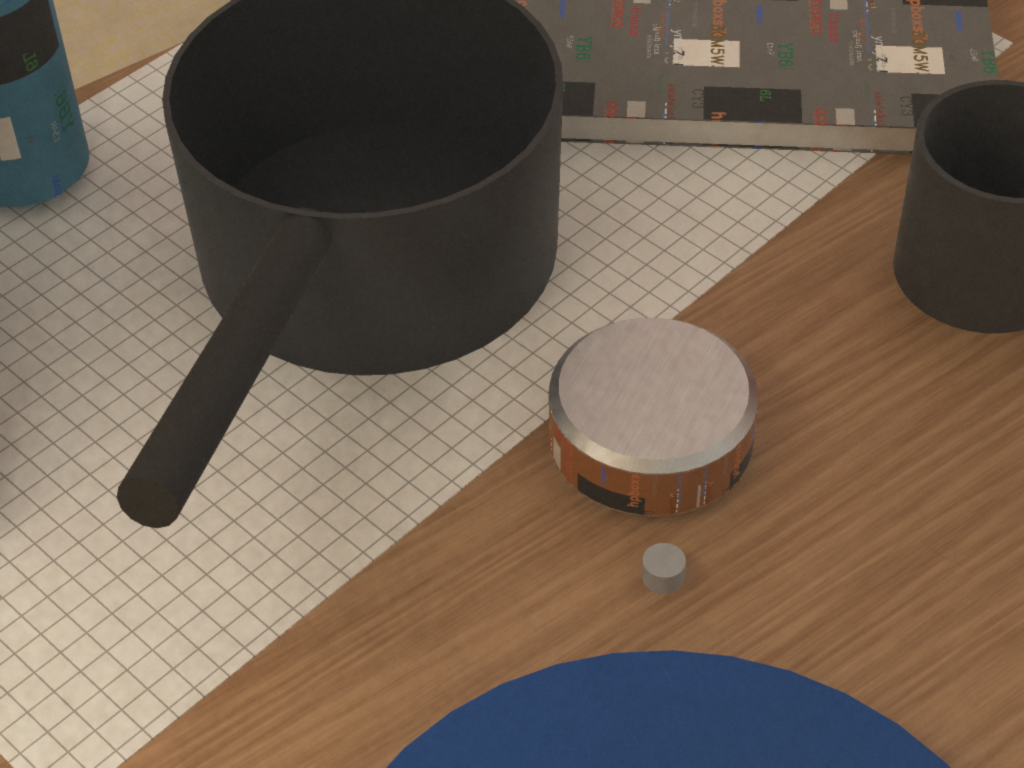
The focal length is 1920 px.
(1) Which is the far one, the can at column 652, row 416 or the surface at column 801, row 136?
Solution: The surface at column 801, row 136 is the more distant one.
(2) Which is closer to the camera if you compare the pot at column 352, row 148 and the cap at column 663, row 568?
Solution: The cap, I think.
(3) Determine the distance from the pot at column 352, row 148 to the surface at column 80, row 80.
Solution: Roughly 155.0 cm.
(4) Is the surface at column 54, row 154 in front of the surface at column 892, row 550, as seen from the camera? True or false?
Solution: False
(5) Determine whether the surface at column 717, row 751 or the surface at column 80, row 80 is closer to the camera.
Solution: I'd say the surface at column 717, row 751.
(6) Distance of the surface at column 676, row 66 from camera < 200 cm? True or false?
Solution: True
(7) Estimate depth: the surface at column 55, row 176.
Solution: Depth: 89.7 cm.
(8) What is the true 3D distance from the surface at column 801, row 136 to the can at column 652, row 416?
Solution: Around 21.8 cm, point to point.
